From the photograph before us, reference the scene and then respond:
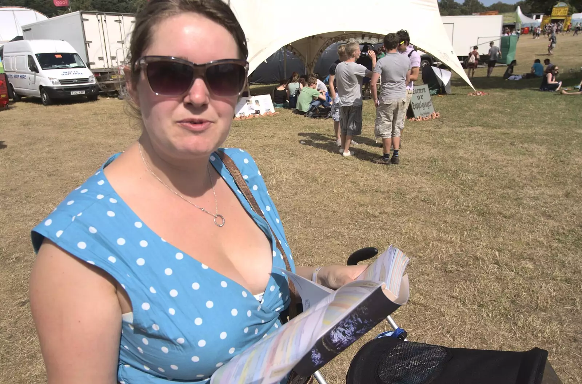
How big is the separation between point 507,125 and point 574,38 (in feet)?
143

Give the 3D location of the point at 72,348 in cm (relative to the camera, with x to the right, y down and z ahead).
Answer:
(-52, 37, 93)

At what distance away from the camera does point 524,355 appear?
1.20 metres

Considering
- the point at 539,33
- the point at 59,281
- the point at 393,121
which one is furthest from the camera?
the point at 539,33

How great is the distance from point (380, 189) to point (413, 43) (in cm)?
811

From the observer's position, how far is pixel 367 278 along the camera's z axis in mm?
1239

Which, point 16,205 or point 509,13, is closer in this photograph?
point 16,205

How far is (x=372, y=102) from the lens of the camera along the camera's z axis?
1362 cm

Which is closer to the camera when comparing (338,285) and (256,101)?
(338,285)

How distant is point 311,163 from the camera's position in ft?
23.7

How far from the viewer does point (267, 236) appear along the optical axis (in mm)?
1492

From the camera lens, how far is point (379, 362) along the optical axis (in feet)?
4.73

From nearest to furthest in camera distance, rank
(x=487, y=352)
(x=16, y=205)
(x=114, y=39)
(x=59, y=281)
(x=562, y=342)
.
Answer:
(x=59, y=281)
(x=487, y=352)
(x=562, y=342)
(x=16, y=205)
(x=114, y=39)

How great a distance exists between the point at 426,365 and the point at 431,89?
1502 centimetres

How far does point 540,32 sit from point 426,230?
59.7 meters

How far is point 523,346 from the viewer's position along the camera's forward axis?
9.70 feet

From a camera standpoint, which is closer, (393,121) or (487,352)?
(487,352)

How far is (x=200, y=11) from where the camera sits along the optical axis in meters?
1.16

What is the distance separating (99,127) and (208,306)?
11.2 m

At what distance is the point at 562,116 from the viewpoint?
34.2 ft

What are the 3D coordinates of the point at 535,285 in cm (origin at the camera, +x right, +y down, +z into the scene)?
(223, 85, 359)

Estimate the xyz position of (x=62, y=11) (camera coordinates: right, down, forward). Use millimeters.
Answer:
(-32283, -25621, 55812)

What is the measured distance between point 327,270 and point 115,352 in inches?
31.9
